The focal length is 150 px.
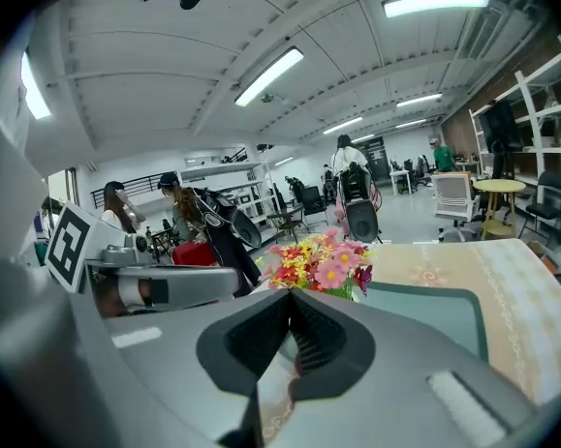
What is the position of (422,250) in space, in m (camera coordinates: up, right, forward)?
(-0.088, 0.440, 0.334)

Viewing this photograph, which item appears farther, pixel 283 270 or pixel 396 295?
pixel 396 295

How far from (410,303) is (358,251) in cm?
18.5

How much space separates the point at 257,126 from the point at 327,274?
418.6 centimetres

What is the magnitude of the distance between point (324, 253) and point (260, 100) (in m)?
3.225

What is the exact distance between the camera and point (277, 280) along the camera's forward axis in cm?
20.2

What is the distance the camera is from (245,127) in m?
3.243

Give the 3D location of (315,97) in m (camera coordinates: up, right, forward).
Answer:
(2.730, 0.703, 2.453)

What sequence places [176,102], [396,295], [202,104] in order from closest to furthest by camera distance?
[396,295]
[176,102]
[202,104]

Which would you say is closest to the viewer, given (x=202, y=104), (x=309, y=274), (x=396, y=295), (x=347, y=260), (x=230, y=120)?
(x=347, y=260)

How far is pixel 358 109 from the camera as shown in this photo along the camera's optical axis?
10.492 feet

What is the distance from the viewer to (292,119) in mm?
3137

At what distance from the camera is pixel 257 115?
2.842 m

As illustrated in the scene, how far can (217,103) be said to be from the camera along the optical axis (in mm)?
1763

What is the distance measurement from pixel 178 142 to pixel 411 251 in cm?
368.9

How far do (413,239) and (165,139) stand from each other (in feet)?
15.168

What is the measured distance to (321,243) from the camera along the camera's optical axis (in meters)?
0.211

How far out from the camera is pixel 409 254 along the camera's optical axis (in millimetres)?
345

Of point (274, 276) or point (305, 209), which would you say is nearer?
point (274, 276)

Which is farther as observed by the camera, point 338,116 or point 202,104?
point 338,116

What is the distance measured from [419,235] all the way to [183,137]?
4.587 meters

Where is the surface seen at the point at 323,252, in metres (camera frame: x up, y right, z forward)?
(-0.038, 0.057, 0.190)

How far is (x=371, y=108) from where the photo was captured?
10.306 ft
